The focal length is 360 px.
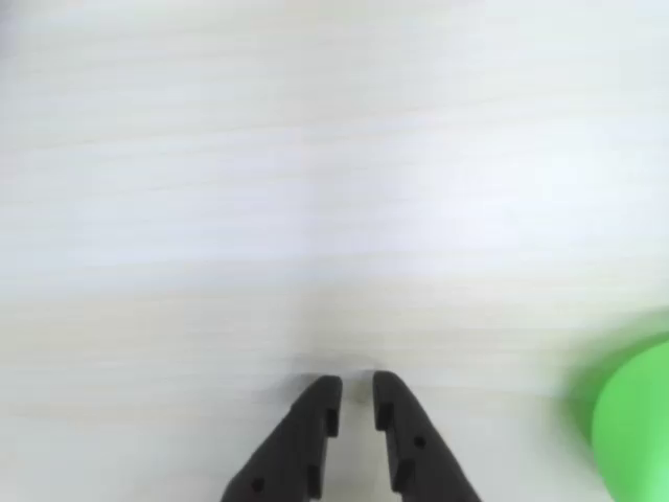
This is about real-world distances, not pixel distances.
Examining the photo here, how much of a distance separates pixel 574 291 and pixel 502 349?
3.2cm

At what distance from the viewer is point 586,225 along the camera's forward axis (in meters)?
0.129

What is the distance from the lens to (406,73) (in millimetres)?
135

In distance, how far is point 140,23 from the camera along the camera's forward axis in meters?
0.147

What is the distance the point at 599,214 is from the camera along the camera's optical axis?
129mm

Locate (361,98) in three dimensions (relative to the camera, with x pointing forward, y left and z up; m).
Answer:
(0.138, -0.021, 0.067)

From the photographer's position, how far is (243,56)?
142 mm

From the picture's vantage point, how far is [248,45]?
14.2cm

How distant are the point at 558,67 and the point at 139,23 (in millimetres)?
161

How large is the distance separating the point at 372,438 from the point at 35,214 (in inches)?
6.50

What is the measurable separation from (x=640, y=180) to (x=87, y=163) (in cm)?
21.0

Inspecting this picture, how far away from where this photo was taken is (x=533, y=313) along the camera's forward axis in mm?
132

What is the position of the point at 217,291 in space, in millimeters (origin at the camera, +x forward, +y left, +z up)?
(145, 35, -7)

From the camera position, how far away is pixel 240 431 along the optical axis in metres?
0.145

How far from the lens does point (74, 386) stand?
0.498 feet

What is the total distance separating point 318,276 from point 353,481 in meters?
0.081

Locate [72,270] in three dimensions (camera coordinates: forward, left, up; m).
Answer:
(0.151, 0.097, 0.002)
